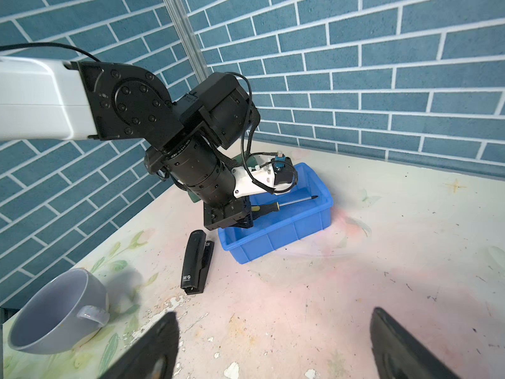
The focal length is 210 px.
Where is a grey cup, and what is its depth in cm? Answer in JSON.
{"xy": [54, 312], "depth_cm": 38.1}
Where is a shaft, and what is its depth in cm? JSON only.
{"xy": [293, 201], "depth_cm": 41.8}
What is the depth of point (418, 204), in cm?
37.7
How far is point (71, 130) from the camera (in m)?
0.174
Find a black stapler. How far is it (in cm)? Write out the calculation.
Location: (196, 265)
Edges: (184, 259), (209, 265)
Size in pixels = √((209 - 184)² + (265 - 259)²) = 26 px
Real size ≈ 4.8 cm
Depth = focal length × real size / size in pixels = 210 × 4.8 / 26 = 38.8 cm
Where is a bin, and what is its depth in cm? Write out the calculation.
Location: (284, 236)
Edges: (230, 252), (325, 186)
Size in pixels = √((325 - 230)² + (252 - 186)²) = 116 px
Real size ≈ 19.5 cm
Depth = focal length × real size / size in pixels = 210 × 19.5 / 116 = 35.3 cm
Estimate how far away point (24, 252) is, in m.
0.495
